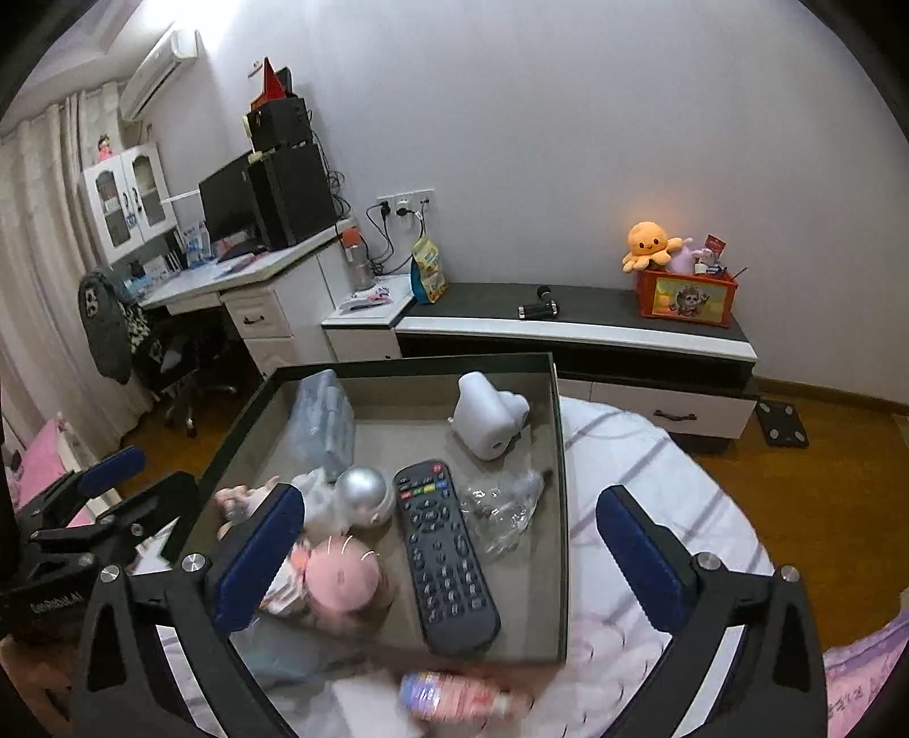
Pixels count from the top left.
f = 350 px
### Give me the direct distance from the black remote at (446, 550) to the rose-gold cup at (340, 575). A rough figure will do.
approximately 70 mm

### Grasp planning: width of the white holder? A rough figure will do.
approximately 52 mm

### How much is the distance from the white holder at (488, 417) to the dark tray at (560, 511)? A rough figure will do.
approximately 89 mm

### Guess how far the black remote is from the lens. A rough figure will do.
approximately 204 mm

